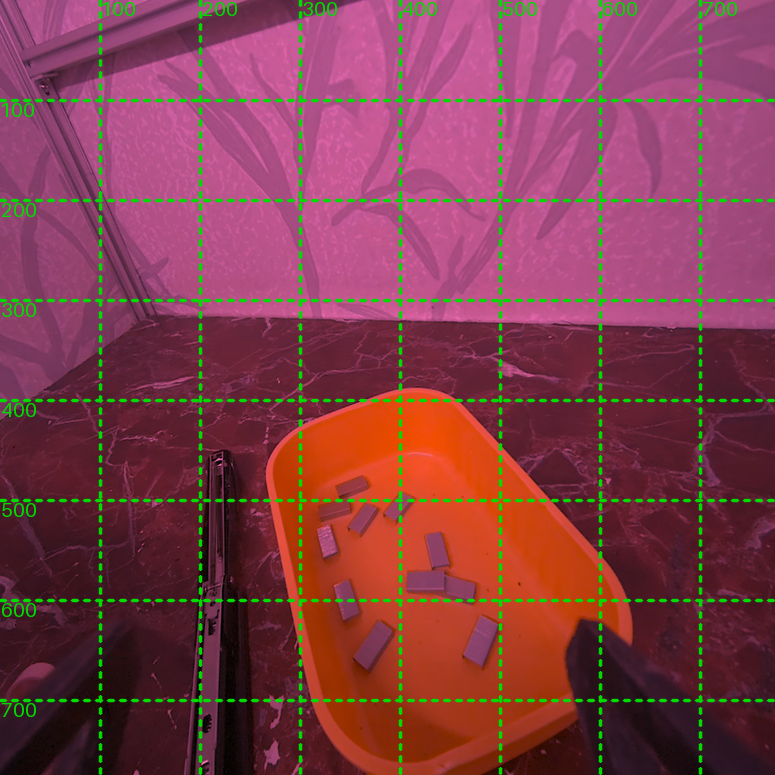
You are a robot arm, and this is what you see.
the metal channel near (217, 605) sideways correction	88 mm to the left
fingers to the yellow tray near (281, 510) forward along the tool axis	177 mm
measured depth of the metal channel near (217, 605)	304 mm
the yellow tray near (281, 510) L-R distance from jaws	44 mm to the left
